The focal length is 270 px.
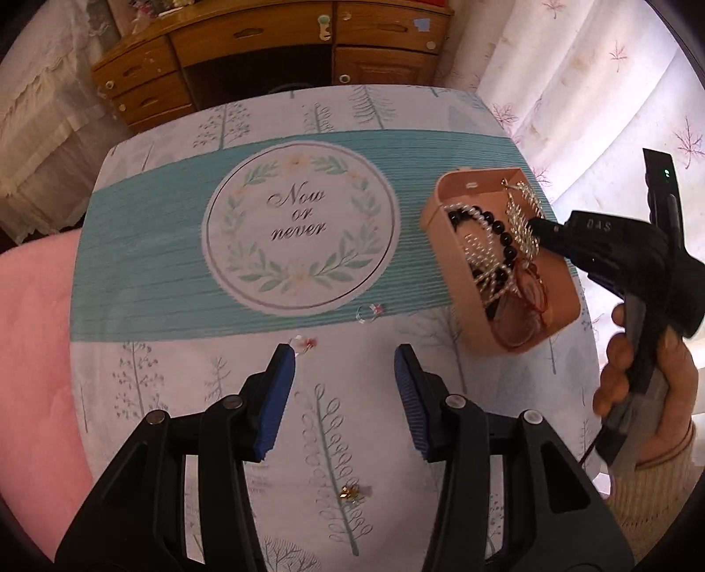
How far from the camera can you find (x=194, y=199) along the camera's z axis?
26.9 cm

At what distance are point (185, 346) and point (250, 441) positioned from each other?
0.198 m

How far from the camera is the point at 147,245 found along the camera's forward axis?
250mm

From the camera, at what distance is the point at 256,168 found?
28.5 cm

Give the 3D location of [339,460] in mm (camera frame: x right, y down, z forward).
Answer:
(-5, 159, 194)

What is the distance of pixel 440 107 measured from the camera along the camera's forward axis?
0.340 m

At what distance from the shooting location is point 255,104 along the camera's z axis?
1.070 ft

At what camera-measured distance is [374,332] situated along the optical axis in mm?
232

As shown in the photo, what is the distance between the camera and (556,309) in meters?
0.230

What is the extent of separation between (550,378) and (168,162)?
0.541 metres

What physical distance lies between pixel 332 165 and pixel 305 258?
0.116m

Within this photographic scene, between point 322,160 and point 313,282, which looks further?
point 322,160

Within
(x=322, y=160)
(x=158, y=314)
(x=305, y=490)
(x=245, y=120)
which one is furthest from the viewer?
(x=245, y=120)

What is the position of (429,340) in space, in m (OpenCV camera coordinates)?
(0.076, 0.058, 0.231)

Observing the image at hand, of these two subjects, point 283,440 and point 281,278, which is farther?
point 281,278

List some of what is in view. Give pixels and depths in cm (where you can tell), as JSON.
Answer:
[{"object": "gold earring", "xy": [350, 494], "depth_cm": 18.3}, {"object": "pearl strand", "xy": [477, 247]}, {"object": "wooden desk", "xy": [246, 49]}, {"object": "pink box", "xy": [559, 282], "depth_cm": 22.4}]

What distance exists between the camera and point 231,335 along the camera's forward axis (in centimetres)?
22.5

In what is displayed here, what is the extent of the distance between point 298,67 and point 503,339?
2.970 ft
